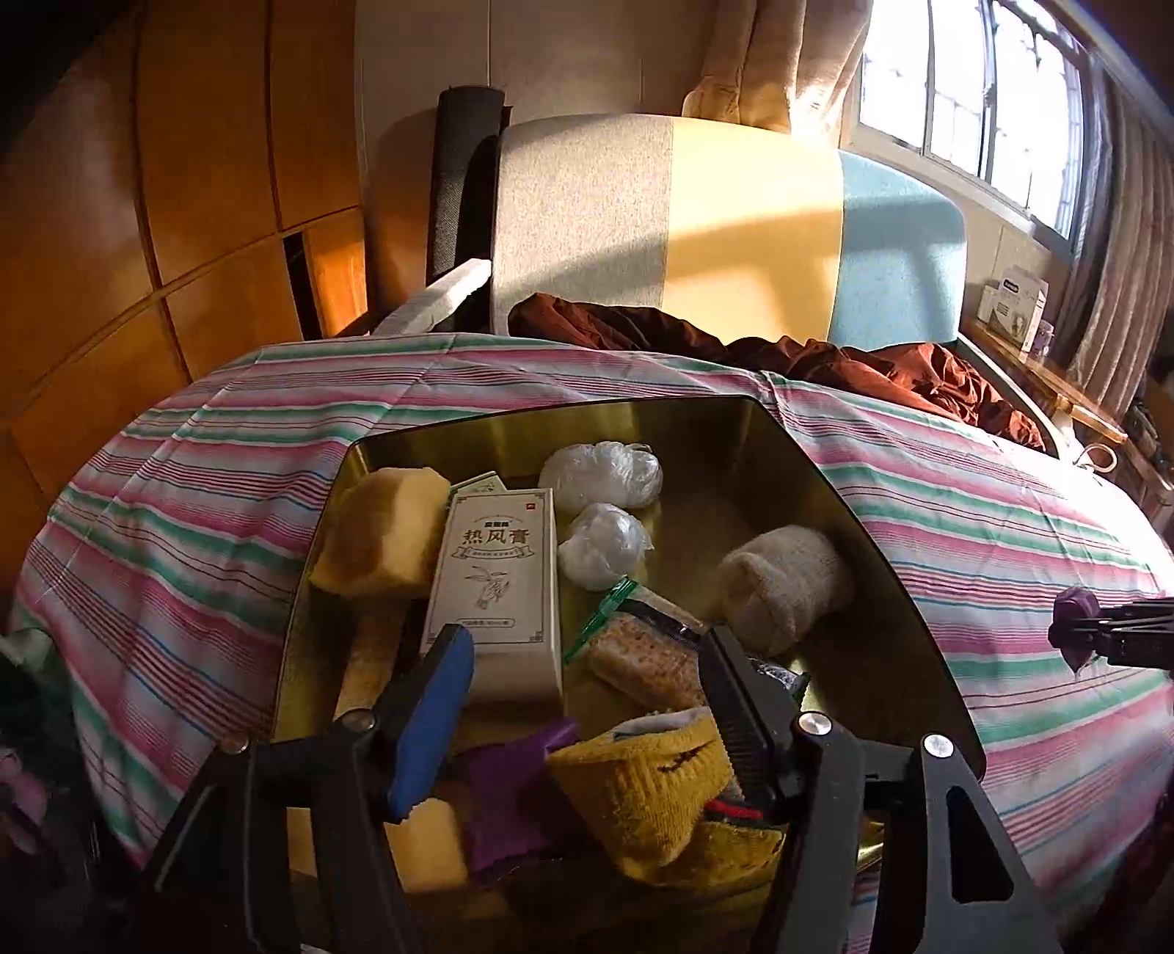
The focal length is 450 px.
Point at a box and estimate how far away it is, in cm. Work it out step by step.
Location: (495, 584)
Edges: (430, 600), (556, 593)
Apparent size = √((556 - 430)² + (600 - 593)²) = 126 px
Real size ≈ 5.2 cm
Distance from the camera = focal length × real size / apparent size = 450 × 5.2 / 126 = 18.6 cm
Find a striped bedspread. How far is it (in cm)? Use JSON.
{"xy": [230, 455], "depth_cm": 35.0}
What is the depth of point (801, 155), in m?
0.65
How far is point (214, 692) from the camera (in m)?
0.18
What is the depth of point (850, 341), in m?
0.84
